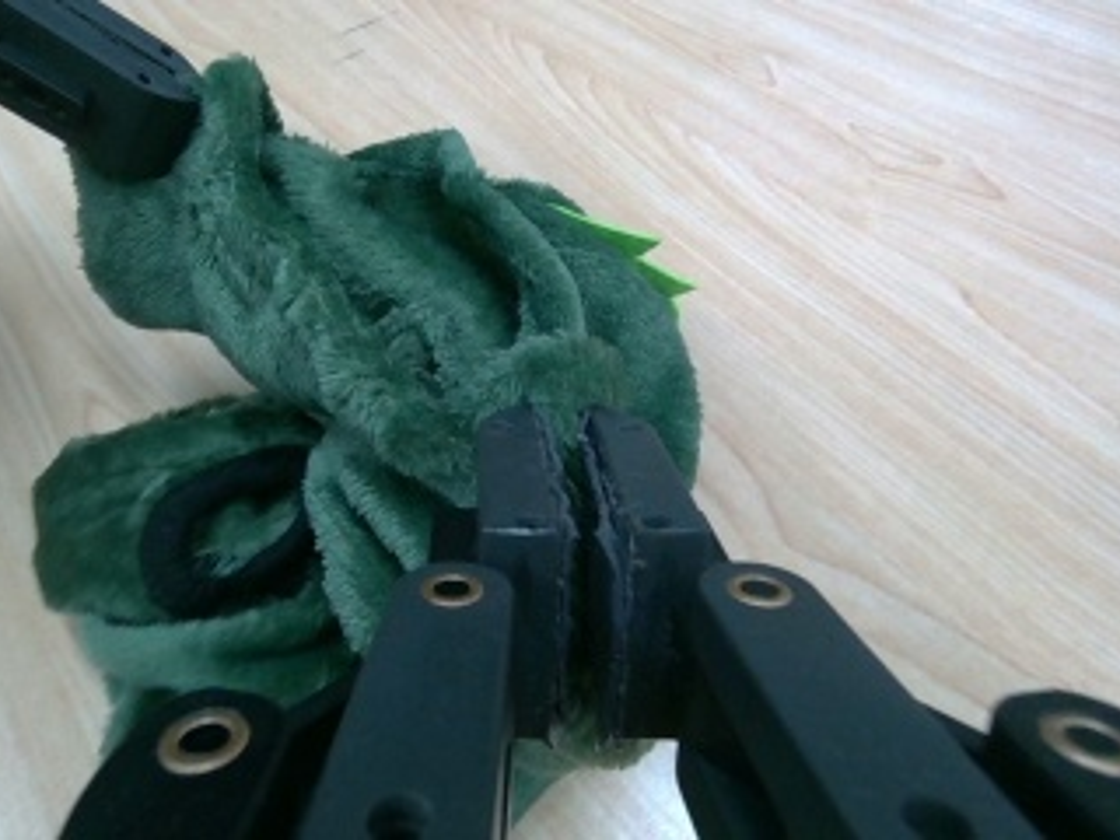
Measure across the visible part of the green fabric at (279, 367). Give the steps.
Physical size ≈ 15.1 cm
Opposite edges: (35, 507), (567, 204)
Size in the image = √((567 - 35)² + (507 - 204)²) = 612 px
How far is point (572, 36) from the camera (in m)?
0.344
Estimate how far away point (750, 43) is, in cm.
32.9
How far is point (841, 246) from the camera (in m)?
0.253
